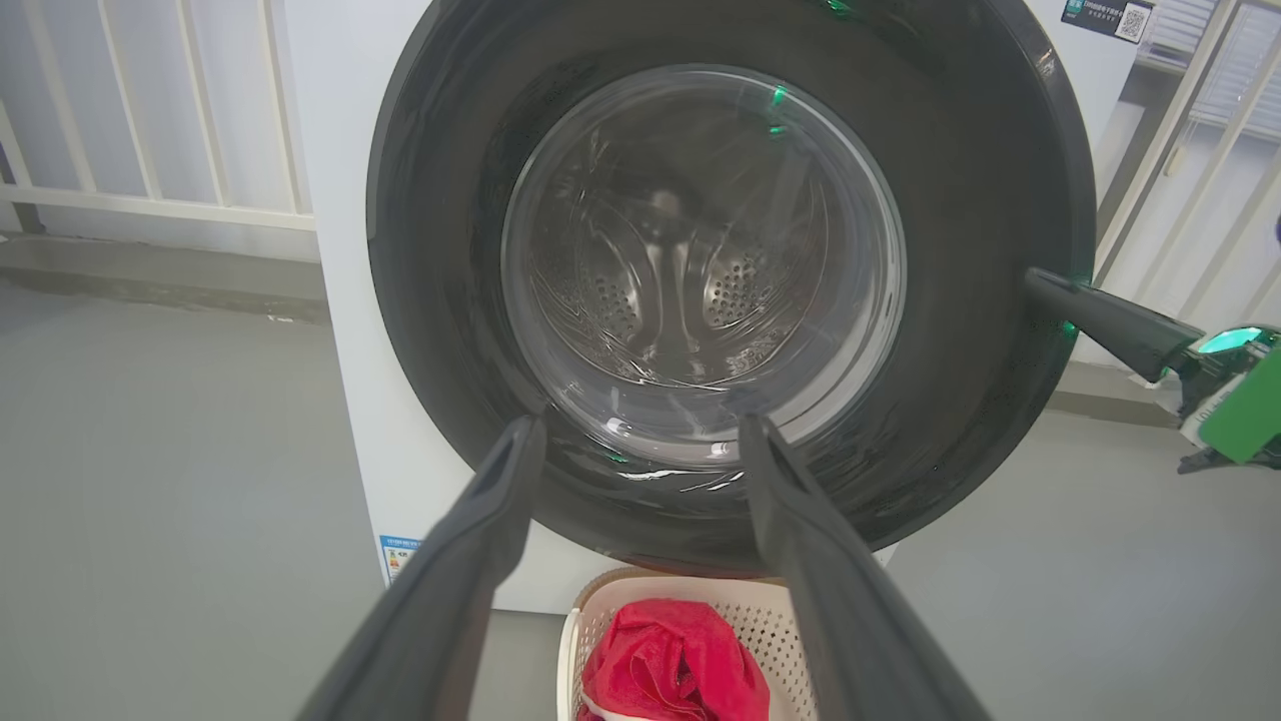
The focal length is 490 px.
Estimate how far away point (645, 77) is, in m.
0.326
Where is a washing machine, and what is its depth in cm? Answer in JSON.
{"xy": [692, 213], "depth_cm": 41.0}
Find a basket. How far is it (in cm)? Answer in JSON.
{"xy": [749, 602], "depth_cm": 54.3}
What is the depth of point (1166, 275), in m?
1.320
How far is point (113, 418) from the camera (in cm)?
81.4
